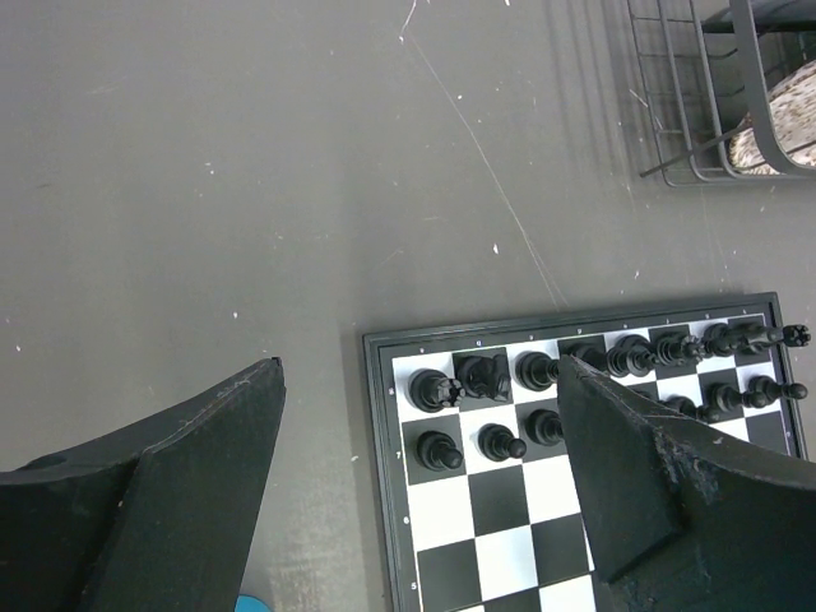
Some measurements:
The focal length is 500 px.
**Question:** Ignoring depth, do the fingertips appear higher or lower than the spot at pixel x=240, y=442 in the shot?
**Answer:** Higher

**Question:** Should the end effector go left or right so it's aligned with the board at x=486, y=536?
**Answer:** Right

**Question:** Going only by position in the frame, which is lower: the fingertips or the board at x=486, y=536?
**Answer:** The board at x=486, y=536

